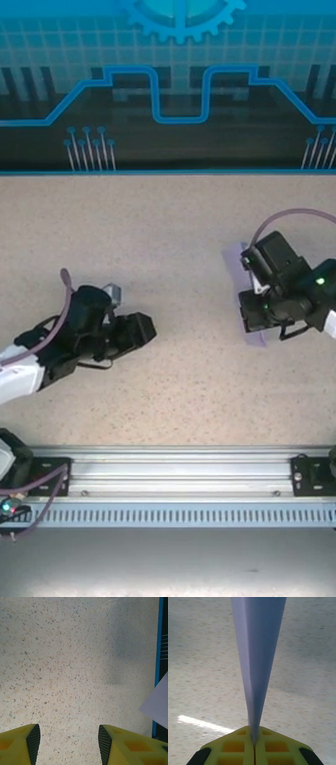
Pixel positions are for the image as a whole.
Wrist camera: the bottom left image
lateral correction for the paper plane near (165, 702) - 14.7 cm to the right
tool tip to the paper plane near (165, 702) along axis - 10.3 cm
